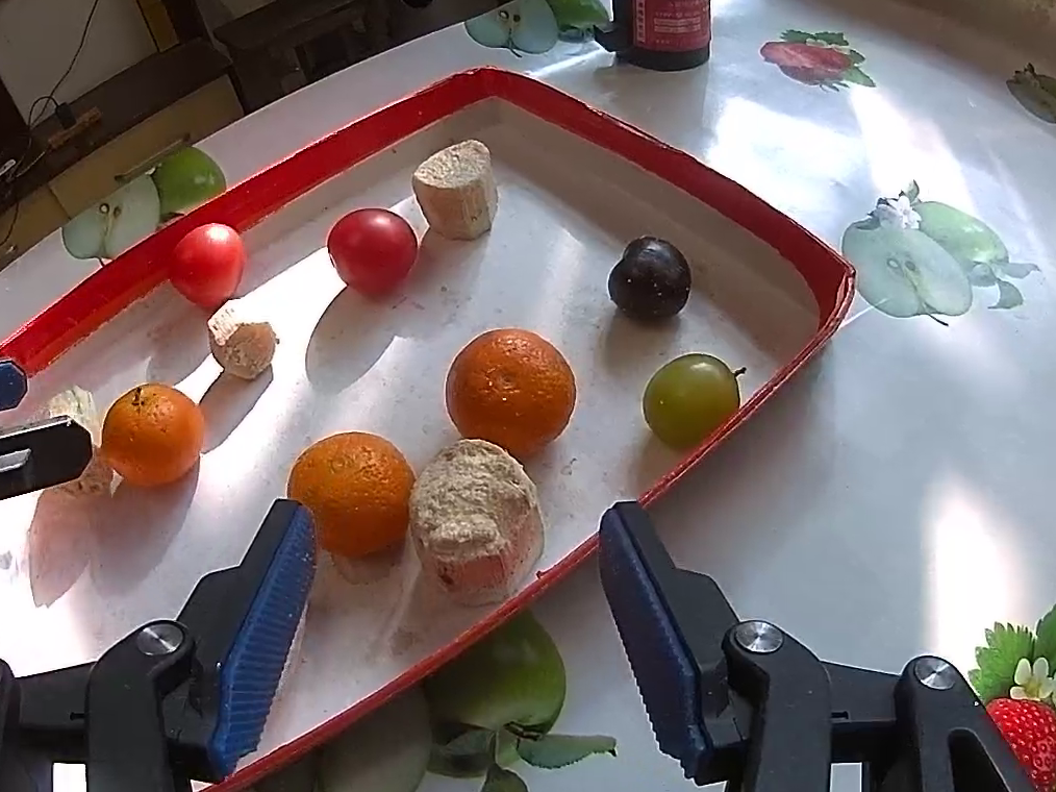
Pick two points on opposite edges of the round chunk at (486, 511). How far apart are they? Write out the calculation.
Actual size ≈ 3.4 cm
Endpoints: (425, 570), (526, 474)
Size in the image = √((526 − 425)² + (570 − 474)²) = 139 px
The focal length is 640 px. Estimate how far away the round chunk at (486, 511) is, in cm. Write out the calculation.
Depth = focal length × actual size / size in the image = 640 × 3.4 / 139 = 15.7 cm
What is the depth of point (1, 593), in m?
0.183
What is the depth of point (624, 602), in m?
0.098
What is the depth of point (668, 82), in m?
0.319
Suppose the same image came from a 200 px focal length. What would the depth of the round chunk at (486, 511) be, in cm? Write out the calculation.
Depth = focal length × actual size / size in the image = 200 × 3.4 / 139 = 4.9 cm
